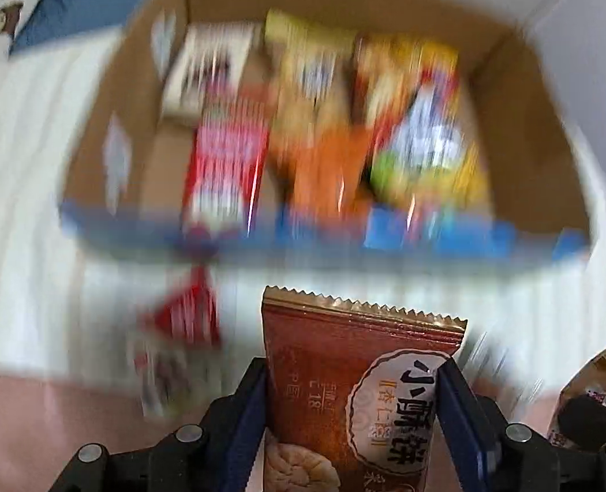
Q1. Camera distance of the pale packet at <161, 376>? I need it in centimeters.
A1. 25.1 cm

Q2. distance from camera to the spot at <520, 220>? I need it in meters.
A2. 0.280 m

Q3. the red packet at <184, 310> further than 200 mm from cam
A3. yes

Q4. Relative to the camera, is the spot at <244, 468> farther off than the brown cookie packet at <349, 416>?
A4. no

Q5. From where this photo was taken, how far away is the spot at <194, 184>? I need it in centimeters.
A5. 28.5 cm

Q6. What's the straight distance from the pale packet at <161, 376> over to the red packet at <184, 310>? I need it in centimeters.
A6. 5.7 cm

